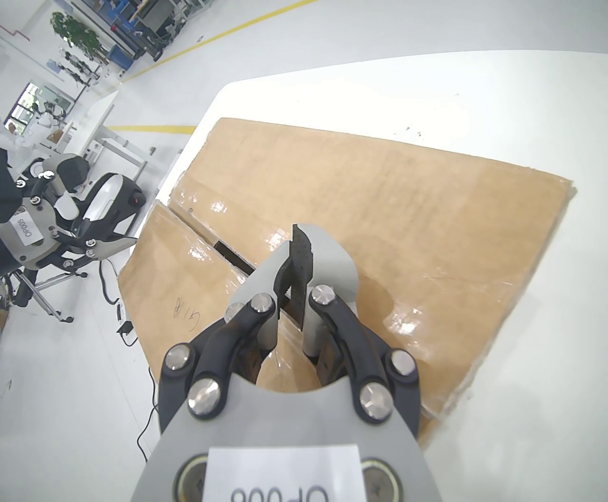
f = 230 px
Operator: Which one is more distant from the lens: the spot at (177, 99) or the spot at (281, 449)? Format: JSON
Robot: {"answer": "spot at (177, 99)"}
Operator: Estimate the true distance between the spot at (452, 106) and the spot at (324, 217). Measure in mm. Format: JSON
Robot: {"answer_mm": 300}
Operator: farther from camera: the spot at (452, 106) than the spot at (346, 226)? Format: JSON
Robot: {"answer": true}
